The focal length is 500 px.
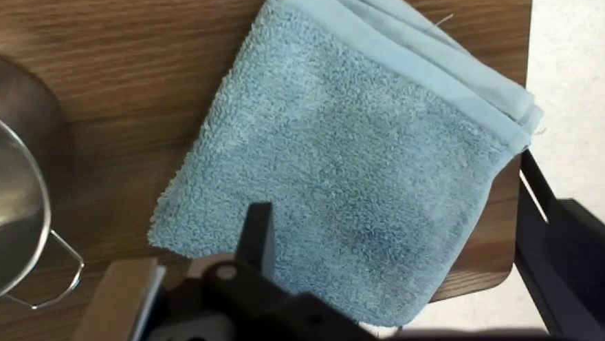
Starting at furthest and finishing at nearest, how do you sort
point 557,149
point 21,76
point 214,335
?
1. point 557,149
2. point 21,76
3. point 214,335

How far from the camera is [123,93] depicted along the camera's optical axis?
0.25m

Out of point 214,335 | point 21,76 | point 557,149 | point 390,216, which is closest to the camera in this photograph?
point 214,335

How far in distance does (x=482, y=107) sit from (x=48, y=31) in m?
0.22

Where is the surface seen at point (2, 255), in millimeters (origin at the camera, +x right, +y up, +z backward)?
(-136, -39, -237)

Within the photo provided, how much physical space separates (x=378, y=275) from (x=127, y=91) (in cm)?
17.3

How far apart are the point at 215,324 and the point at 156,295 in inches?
0.54

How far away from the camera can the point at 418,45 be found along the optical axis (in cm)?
25.6

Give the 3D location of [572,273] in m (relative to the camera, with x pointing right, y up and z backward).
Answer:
(0.075, -0.029, -0.137)

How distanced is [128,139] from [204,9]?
0.07 m

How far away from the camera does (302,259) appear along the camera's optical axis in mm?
294

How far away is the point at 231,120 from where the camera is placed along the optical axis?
0.840ft

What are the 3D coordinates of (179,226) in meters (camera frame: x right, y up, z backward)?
(-0.066, -0.030, -0.276)

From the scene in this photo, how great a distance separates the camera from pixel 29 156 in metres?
0.20

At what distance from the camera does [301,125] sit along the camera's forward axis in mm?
263

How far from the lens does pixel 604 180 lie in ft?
4.35

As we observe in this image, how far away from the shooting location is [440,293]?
34.3 cm

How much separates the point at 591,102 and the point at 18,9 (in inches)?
51.34

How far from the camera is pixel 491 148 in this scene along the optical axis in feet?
0.92

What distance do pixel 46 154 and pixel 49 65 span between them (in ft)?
0.15

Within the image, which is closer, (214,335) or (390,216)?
(214,335)

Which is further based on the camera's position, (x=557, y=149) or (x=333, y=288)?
(x=557, y=149)

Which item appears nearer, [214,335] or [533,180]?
[214,335]
